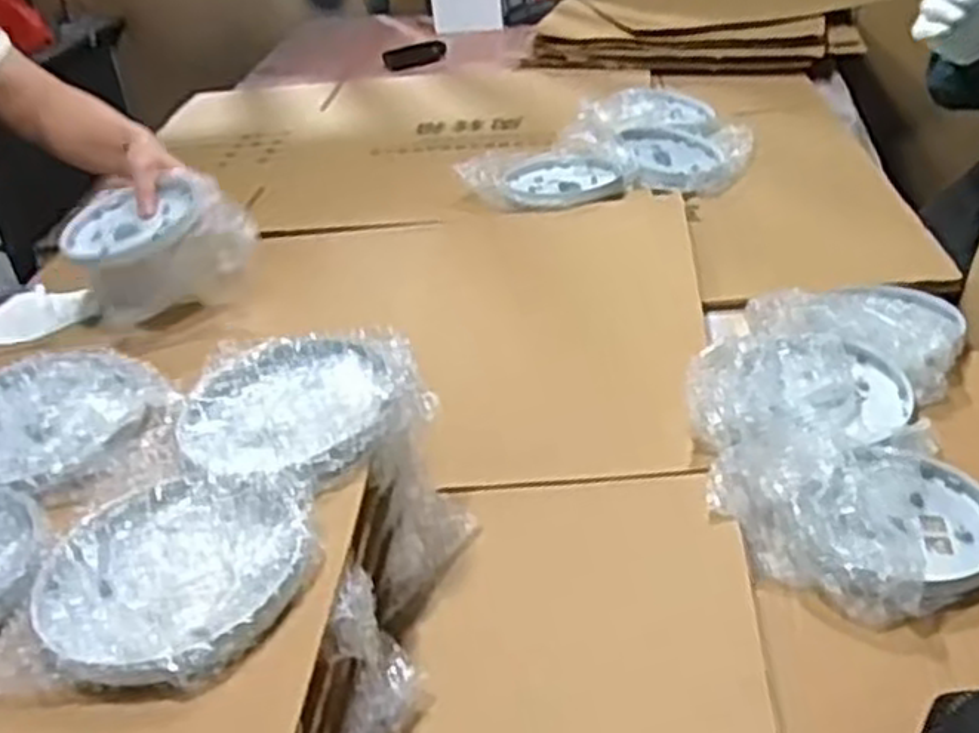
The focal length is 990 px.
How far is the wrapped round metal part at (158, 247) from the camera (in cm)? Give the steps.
Edge pixels: (67, 258), (240, 204)
Real size ≈ 18.1 cm
Size in pixels = √((240 − 67)² + (258 − 204)²) = 181 px
Depth = focal length × real size / size in pixels = 990 × 18.1 / 181 = 99.0 cm
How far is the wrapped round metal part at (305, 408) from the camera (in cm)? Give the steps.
Edge pixels: (175, 421), (436, 406)
Real size ≈ 16.5 cm
Size in pixels = √((436 − 175)² + (421 − 406)²) = 261 px
Depth = focal length × real size / size in pixels = 990 × 16.5 / 261 = 62.6 cm
